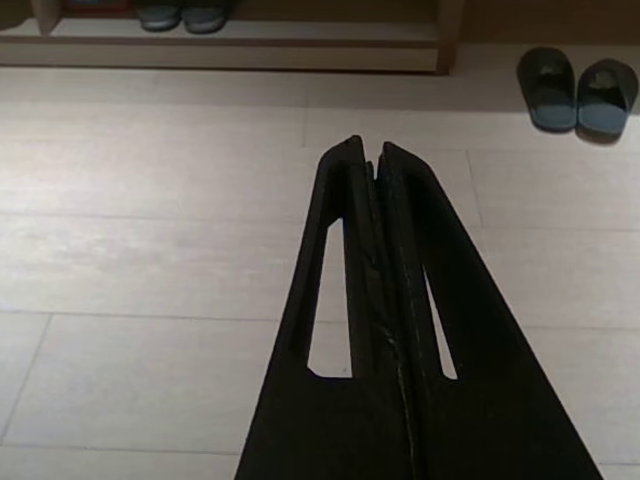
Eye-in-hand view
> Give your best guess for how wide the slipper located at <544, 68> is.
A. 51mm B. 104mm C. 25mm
B.
